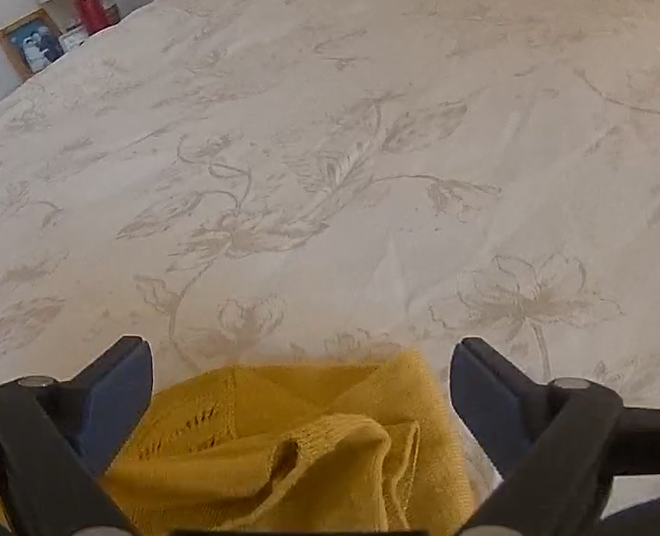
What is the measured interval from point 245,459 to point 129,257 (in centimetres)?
23.0

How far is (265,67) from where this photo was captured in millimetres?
623

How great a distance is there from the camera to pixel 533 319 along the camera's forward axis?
253 mm

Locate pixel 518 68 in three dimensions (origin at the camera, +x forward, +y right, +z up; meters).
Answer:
(0.426, 0.132, 0.135)

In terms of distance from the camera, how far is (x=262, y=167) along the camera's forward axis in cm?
44.4

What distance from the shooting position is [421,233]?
323 mm

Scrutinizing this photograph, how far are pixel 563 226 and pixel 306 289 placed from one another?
125mm

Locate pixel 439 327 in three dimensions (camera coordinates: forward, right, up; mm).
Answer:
(268, 45, -25)

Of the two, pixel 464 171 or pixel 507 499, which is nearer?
pixel 507 499

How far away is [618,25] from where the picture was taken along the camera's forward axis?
17.01 inches

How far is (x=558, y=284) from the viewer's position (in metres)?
0.26

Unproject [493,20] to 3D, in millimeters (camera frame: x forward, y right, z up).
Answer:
(530, 144, 212)

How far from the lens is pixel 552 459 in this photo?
7.5 centimetres

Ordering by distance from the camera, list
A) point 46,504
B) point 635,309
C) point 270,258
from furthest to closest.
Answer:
point 270,258
point 635,309
point 46,504

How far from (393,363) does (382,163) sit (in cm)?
18.0

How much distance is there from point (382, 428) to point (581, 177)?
17.9cm

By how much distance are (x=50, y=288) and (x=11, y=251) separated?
100mm

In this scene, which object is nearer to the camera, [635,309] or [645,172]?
[635,309]

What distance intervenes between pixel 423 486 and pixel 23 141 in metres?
0.66

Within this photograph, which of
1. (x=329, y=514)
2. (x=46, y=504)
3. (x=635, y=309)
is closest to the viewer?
(x=46, y=504)

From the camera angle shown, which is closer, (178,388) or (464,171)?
(178,388)

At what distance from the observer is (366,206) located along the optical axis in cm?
36.0

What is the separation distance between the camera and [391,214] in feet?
1.13
